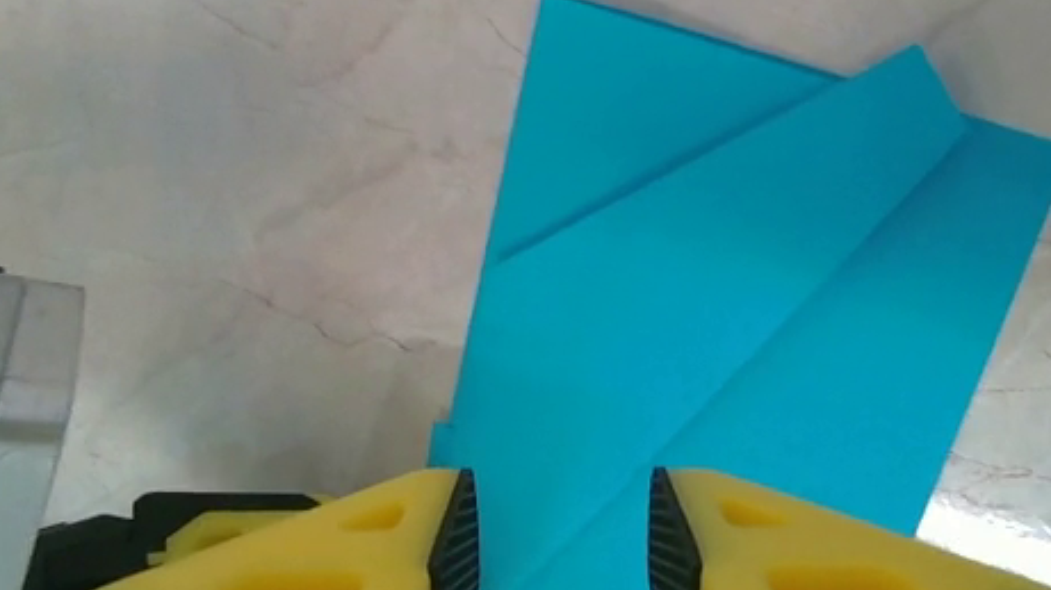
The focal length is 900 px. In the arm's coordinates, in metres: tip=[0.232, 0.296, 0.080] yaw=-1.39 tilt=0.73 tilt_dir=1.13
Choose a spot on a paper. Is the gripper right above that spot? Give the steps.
Paper: at (753, 269)
Spot straight below the gripper: (808, 364)
Error right in the picture ≈ -0.008 m
Error up in the picture ≈ 0.016 m
Picture right, in the arm's axes = (cos(yaw), sin(yaw)) = (cos(-1.39), sin(-1.39)) = (0.180, -0.984)
Picture up, in the arm's axes = (-sin(yaw), cos(yaw)) = (0.984, 0.180)
Move = error right × picture right + error up × picture up = -0.008 × (0.180, -0.984) + 0.016 × (0.984, 0.180) = (0.014, 0.011) m
New position = tip + move = (0.232, 0.296) + (0.014, 0.011) = (0.246, 0.307) m
Length of the move = √(0.014² + 0.011²) = 0.018 m
Lined up (within 0.02 m)? 0.018 < 0.02, so yes
